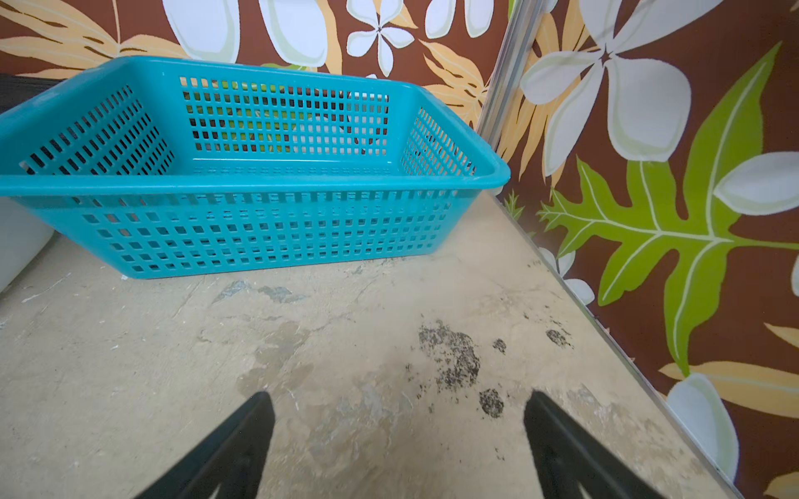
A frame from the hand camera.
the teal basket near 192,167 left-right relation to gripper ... left
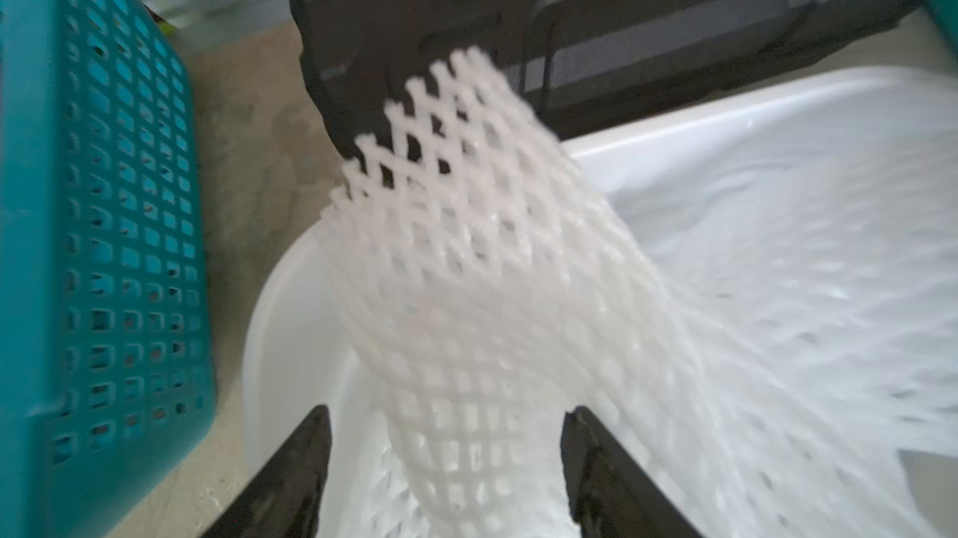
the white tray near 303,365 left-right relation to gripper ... left
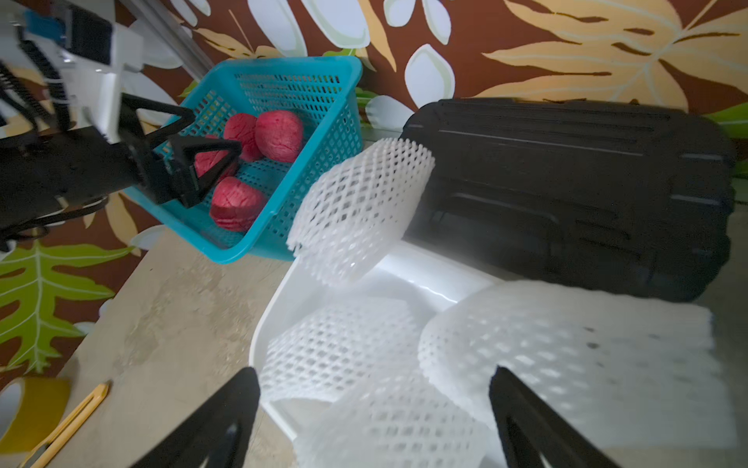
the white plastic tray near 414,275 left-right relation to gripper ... right
